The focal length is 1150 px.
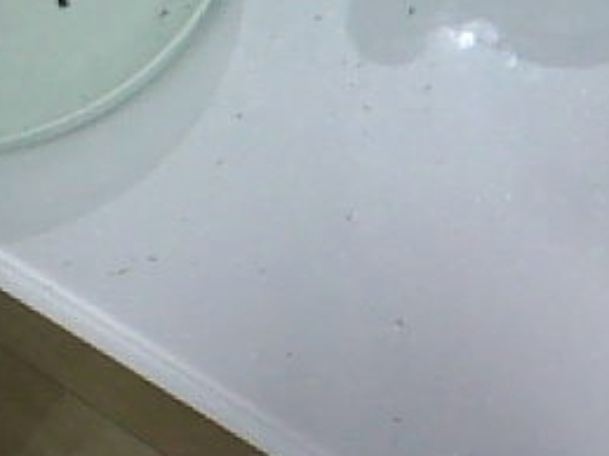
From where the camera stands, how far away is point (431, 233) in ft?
1.161

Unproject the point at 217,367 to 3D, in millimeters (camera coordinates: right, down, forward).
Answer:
(-26, 42, 344)

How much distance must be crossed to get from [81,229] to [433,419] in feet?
0.403

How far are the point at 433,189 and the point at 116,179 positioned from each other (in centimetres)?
9.9

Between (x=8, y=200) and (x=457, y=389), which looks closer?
(x=457, y=389)

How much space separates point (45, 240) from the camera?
362mm

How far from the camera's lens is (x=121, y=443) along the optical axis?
1.143 meters

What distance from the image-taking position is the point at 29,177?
37.0 cm

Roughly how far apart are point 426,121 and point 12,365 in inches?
35.22

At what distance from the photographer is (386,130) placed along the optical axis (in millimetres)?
367

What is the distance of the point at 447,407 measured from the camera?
334mm

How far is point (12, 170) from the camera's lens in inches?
14.63

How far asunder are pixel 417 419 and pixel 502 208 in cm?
7.2

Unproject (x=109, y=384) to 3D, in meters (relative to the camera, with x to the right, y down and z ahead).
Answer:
(-0.193, 0.156, 1.164)

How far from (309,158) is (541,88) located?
0.078 metres

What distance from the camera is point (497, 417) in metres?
0.332

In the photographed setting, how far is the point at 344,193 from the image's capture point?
0.360 metres

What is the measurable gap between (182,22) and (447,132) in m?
0.092

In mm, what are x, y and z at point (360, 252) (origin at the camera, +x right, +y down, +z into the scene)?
(17, 8, 353)
